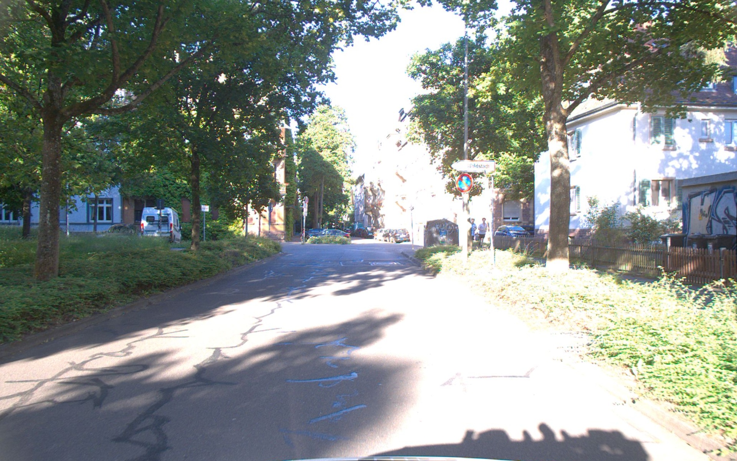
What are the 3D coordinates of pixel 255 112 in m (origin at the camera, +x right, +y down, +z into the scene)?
(-4.15, -3.79, 21.56)

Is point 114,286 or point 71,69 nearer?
point 71,69

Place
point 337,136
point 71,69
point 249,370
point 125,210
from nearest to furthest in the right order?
point 249,370 → point 71,69 → point 125,210 → point 337,136

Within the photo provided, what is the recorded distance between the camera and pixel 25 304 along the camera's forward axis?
878cm

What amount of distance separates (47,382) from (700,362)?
6392 mm

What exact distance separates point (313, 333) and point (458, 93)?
647 inches

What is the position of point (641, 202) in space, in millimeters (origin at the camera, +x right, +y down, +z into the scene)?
(12397, -1090, 28764)

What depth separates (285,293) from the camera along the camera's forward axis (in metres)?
14.9

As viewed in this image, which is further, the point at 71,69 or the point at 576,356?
the point at 71,69

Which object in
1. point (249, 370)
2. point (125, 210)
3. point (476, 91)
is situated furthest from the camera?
point (125, 210)

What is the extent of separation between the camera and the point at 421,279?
19.4 m

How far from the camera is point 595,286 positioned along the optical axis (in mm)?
11305

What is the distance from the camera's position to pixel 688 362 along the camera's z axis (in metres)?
5.61

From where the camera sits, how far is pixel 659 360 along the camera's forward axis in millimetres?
6039

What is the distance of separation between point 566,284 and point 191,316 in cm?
688

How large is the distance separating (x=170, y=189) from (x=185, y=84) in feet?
119

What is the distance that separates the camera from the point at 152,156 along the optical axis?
955 inches

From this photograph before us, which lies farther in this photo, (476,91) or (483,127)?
(483,127)

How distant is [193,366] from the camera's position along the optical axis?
7.14 meters

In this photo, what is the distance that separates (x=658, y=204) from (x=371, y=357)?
28.1 metres

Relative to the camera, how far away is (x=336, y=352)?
7.88 meters

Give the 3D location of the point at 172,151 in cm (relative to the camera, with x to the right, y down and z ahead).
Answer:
(-703, -250, 2162)

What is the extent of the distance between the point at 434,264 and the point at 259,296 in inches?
402
